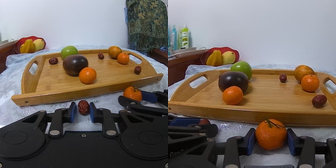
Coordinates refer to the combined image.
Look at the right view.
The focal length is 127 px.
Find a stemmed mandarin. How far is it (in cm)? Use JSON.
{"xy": [271, 134], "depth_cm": 12.3}
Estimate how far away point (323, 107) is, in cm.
21.3
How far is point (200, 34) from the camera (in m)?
0.731
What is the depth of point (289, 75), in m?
0.392
